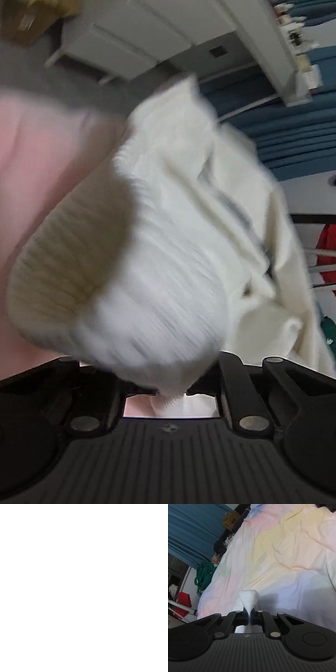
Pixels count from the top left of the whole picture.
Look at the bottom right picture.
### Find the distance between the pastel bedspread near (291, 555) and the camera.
Roughly 24.0 cm

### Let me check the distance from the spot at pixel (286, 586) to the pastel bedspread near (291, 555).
Roughly 9.2 cm

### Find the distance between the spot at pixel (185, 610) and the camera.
Roughly 114.8 cm

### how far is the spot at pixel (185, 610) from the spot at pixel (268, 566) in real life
Roughly 140.2 cm

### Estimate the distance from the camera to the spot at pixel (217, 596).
Roughly 46.1 cm

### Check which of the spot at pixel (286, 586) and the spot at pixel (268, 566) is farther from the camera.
The spot at pixel (268, 566)

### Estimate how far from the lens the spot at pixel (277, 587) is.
Roughly 23.8 cm

